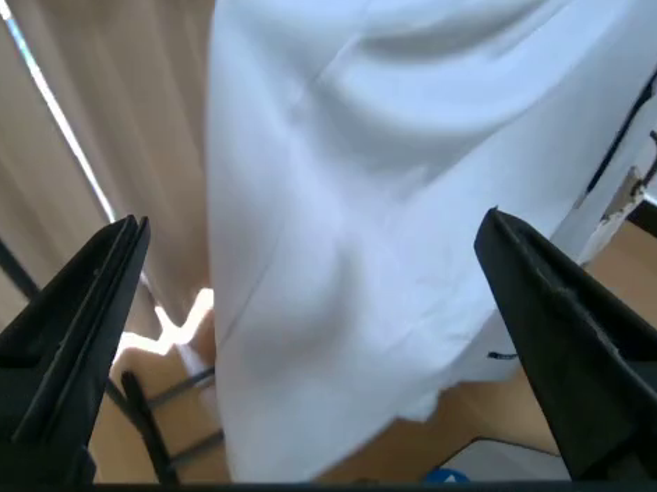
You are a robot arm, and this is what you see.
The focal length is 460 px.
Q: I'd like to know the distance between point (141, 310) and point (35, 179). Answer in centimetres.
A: 42.6 centimetres
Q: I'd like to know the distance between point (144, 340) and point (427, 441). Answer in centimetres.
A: 72.8 centimetres
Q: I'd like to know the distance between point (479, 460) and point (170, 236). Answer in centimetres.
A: 75.7 centimetres
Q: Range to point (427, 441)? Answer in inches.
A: 40.1 inches
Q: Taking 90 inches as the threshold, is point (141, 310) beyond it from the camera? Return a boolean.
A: false
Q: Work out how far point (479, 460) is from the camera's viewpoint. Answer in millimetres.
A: 794 millimetres
